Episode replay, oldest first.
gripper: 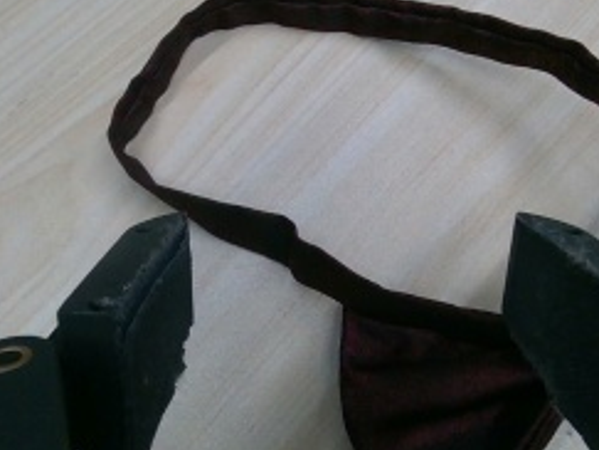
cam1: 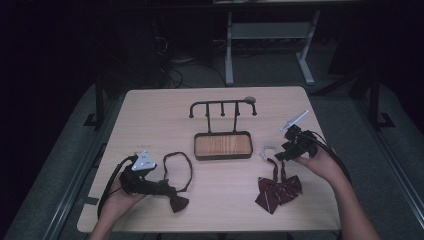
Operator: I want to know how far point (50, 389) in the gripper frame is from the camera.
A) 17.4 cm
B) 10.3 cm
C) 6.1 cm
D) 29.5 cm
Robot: C)
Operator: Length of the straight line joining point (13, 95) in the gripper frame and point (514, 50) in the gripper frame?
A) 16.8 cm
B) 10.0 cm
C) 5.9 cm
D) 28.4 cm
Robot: A)
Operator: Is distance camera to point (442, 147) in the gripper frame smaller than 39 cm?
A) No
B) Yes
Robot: B)
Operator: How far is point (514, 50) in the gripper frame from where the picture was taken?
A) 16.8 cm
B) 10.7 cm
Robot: A)
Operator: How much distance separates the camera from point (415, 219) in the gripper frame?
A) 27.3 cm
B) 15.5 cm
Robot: B)
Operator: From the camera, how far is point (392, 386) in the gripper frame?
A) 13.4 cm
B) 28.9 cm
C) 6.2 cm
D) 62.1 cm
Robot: A)
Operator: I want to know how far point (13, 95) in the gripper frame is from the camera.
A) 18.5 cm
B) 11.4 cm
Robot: A)
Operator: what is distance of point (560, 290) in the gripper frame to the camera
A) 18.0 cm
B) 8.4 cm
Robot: B)
